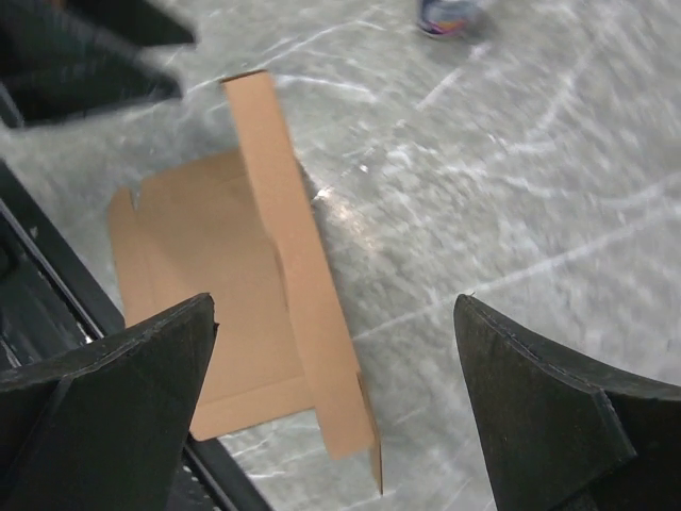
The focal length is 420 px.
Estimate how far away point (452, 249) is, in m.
0.37
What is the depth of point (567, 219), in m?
0.37
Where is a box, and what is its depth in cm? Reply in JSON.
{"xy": [220, 224], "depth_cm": 38.8}
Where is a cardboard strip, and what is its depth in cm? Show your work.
Position in the image: (317, 322)
Opposite edges: (247, 75), (354, 452)
Span in the image = √((354 − 247)² + (452 − 75)²) = 392 px
Physical span ≈ 23.2 cm
Distance from the camera = focal length × physical span ÷ span in the image = 420 × 23.2 ÷ 392 = 24.9 cm
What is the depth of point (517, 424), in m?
0.09
